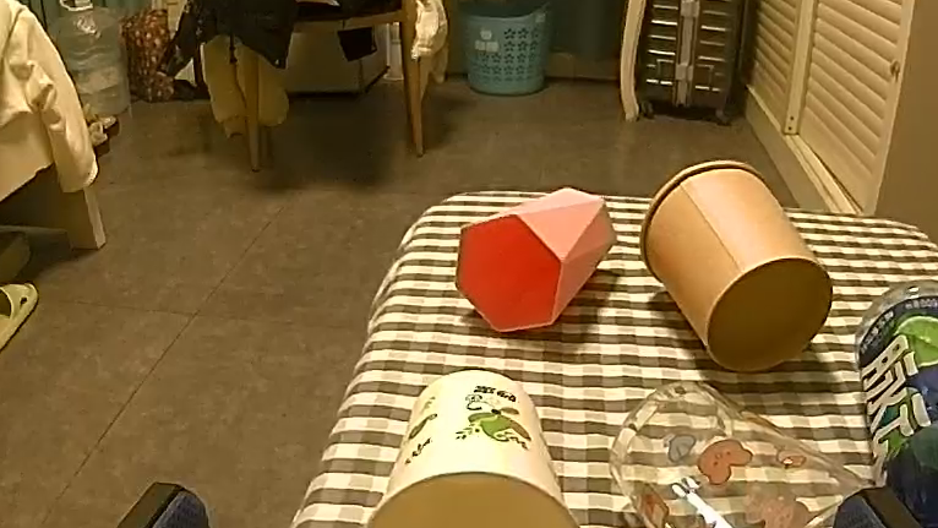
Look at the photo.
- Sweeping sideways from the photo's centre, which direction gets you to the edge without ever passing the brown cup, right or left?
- left
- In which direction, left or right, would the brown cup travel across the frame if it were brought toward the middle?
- left
